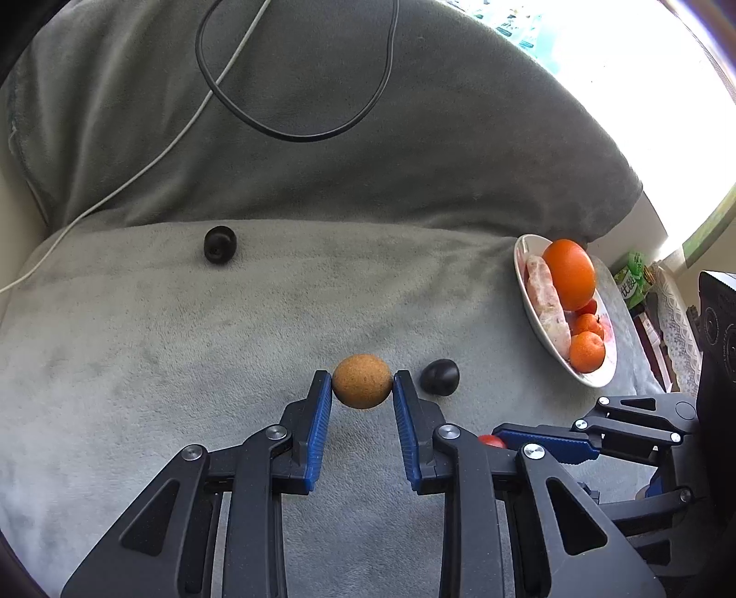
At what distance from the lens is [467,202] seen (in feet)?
0.911

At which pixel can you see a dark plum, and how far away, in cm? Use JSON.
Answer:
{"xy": [439, 376], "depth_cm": 16.1}

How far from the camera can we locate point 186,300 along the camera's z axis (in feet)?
0.491

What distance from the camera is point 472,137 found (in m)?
0.208

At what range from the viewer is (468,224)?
29.8 cm

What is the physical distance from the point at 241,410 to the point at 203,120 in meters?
0.194

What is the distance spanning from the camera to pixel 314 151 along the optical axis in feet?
0.642

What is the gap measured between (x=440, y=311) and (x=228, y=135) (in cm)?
20.8

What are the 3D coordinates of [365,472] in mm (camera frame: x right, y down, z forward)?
(1, 91, 135)

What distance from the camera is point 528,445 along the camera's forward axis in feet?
0.221

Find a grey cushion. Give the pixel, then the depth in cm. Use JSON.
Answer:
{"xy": [322, 175], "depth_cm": 21.6}

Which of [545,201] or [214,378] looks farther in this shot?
[545,201]

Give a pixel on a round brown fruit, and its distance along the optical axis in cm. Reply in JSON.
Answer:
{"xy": [362, 381], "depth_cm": 11.5}

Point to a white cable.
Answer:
(153,162)

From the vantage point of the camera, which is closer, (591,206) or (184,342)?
(184,342)

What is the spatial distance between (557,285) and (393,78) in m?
0.235

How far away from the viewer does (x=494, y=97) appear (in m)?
0.170

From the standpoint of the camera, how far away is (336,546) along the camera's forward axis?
0.107m

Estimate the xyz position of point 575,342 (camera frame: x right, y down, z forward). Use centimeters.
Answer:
(18.8, 3.3, 19.7)

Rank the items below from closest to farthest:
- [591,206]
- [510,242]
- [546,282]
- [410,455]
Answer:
1. [410,455]
2. [546,282]
3. [510,242]
4. [591,206]

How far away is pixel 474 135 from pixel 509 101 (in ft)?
0.160
